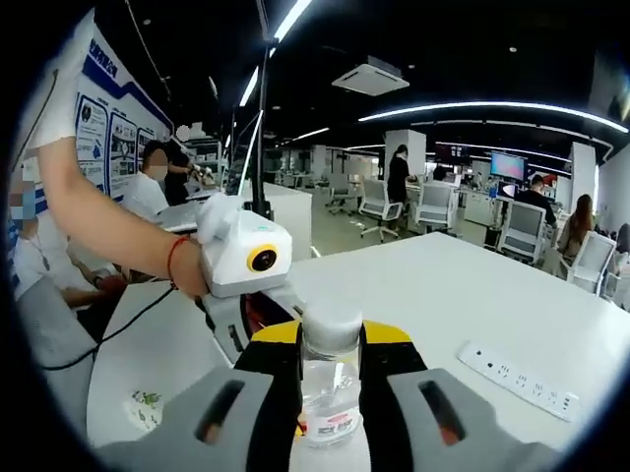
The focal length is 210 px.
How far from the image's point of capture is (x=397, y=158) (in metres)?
3.18

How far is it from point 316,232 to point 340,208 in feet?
4.57

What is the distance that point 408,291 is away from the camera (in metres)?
0.43

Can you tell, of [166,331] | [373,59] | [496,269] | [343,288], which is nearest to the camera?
[166,331]

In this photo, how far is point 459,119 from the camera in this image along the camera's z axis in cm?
409.7

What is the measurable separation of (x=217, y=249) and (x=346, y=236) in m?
3.03

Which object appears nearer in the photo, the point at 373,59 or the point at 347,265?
the point at 347,265

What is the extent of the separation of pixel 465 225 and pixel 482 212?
0.65 m

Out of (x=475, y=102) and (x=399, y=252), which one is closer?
(x=399, y=252)

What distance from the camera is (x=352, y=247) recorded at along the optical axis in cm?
274.0

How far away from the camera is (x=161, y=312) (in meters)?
0.29

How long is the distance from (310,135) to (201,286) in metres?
5.37

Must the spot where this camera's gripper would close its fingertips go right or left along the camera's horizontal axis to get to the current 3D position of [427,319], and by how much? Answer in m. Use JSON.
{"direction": "right", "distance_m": 0.178}

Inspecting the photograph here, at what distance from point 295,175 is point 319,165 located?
0.64 meters

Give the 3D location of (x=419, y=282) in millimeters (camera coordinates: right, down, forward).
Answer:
(228, 132, 462)

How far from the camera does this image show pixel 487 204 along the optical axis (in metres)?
3.82

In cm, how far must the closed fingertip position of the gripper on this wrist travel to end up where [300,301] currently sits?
7.8

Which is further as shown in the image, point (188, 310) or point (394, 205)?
point (394, 205)

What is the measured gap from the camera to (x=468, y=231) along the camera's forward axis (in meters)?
3.62

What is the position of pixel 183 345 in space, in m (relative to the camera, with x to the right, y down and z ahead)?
(-0.226, 0.185, 0.229)

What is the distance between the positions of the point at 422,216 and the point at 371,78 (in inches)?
86.51

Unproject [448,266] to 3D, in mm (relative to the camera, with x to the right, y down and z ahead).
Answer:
(365, 115, 541)

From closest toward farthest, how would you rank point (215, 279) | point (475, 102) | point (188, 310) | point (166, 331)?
point (215, 279) → point (166, 331) → point (188, 310) → point (475, 102)

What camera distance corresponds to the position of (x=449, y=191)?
7.588ft

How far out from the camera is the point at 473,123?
3.95 metres

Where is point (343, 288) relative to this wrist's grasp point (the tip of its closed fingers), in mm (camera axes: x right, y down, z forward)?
(24, 76, 316)

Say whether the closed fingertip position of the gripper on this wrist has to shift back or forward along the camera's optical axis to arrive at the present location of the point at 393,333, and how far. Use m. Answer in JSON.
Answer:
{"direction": "back", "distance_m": 0.039}
